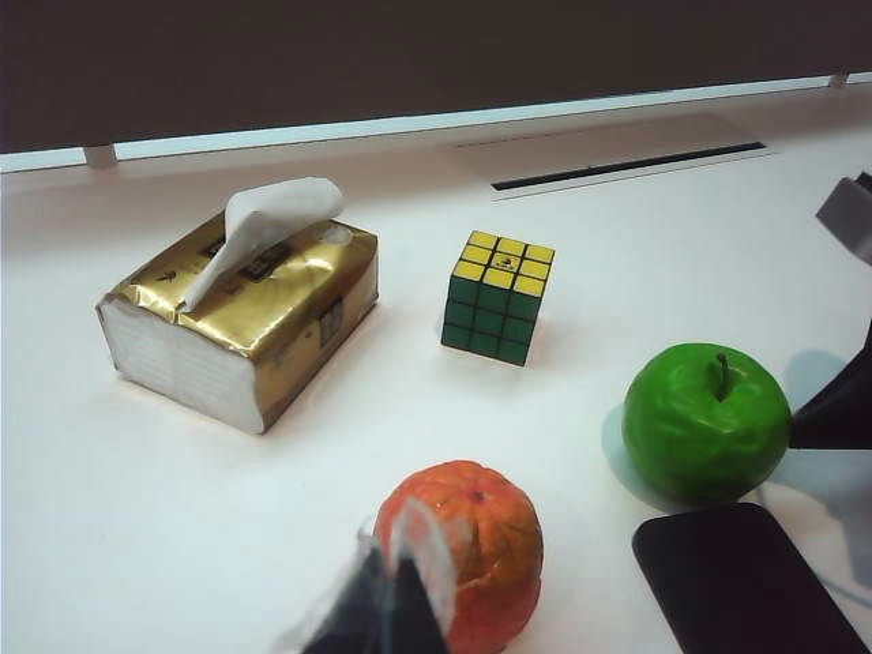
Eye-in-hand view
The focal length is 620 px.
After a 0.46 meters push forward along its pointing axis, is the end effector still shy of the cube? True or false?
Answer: False.
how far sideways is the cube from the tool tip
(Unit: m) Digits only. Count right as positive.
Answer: +0.039
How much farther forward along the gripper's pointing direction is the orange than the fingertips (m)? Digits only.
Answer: 0.094
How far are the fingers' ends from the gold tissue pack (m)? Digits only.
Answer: 0.232
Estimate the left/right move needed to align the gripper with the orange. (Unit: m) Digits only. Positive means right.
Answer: +0.027
